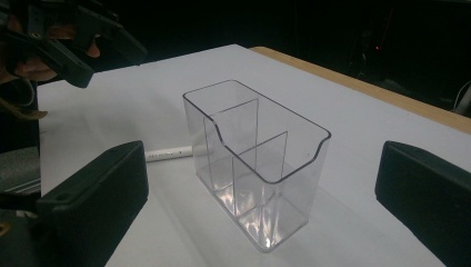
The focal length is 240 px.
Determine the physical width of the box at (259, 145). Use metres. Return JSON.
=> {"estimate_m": 0.150}
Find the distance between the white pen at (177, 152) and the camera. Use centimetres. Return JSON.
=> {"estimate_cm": 30.3}
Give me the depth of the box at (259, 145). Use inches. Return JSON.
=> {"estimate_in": 7.8}
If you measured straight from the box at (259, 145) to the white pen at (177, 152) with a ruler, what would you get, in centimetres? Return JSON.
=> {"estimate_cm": 14.0}
